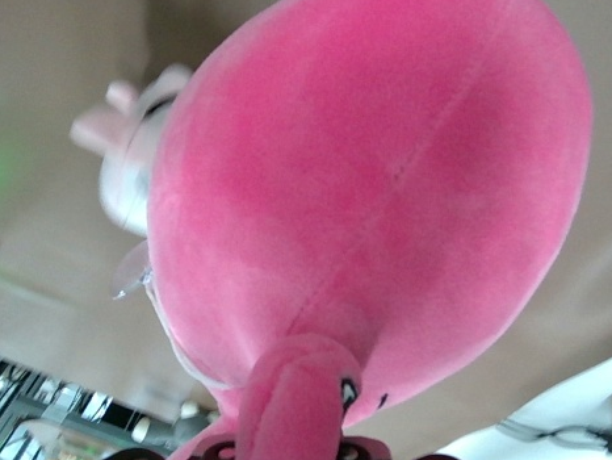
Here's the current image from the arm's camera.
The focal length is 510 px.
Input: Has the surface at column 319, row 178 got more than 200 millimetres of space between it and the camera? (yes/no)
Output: No.
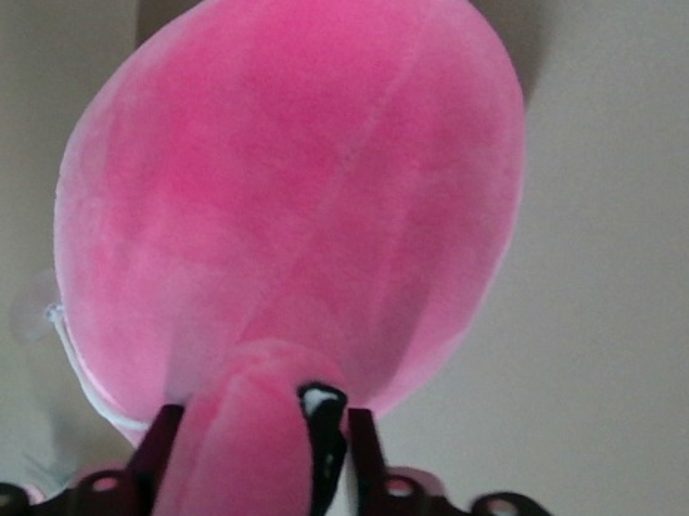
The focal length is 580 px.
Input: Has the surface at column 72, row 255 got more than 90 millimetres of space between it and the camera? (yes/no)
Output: Yes.
